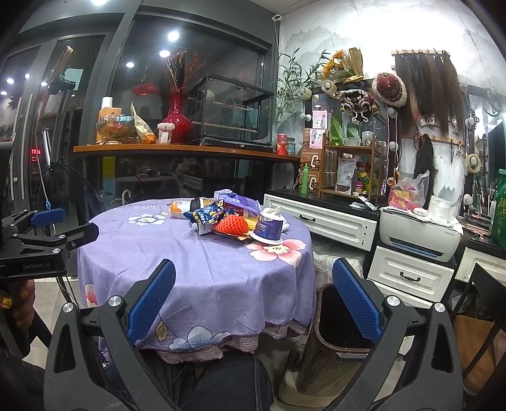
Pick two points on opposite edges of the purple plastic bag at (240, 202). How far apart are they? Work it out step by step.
True span ~ 16.2 cm
Opposite edges: (214, 192), (261, 211)
Span in pixels = sqrt((261 - 214)**2 + (211 - 192)**2) = 51 px
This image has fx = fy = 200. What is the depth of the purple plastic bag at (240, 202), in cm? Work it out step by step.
Depth = focal length * true span / span in pixels = 200 * 16.2 / 51 = 63.5 cm
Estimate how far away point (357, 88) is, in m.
0.949
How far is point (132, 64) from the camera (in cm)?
105.3
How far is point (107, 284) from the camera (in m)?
0.266
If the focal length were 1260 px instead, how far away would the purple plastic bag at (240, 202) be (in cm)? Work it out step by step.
Depth = focal length * true span / span in pixels = 1260 * 16.2 / 51 = 400.2 cm
